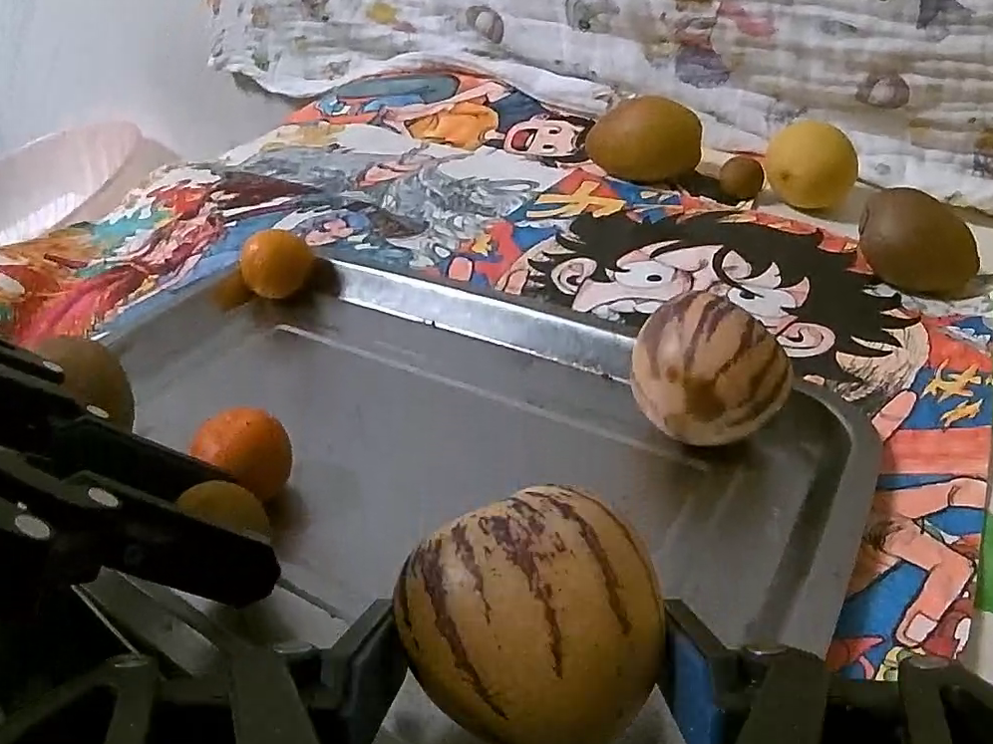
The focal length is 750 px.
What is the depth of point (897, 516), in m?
0.22
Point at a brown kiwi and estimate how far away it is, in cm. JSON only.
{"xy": [917, 243], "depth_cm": 32.4}
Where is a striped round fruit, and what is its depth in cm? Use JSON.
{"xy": [529, 612], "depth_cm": 11.6}
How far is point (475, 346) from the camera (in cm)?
30.6
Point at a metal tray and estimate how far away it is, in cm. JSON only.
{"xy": [424, 400], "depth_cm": 27.7}
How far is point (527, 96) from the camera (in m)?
0.54
